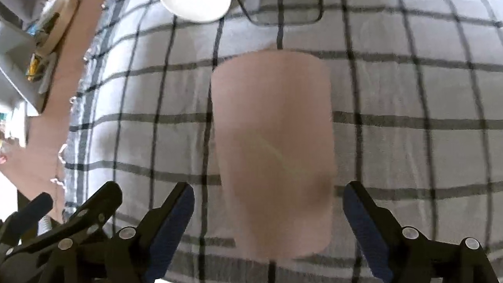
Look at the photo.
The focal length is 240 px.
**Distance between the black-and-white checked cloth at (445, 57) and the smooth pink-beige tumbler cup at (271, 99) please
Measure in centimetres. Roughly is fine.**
17

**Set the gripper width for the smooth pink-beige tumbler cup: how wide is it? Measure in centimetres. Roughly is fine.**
6

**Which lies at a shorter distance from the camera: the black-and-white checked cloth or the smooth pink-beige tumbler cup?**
smooth pink-beige tumbler cup

